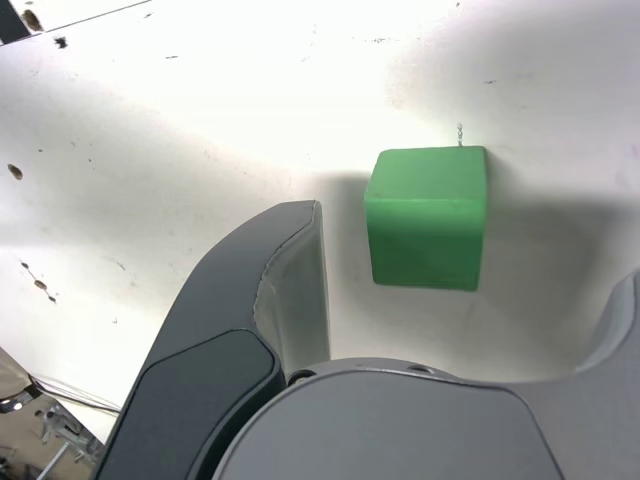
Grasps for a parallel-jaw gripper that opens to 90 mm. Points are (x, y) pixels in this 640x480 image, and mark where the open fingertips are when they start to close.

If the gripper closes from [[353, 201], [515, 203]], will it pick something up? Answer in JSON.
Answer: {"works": true}

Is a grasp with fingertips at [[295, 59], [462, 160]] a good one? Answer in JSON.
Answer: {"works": false, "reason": "finger_hits_object"}

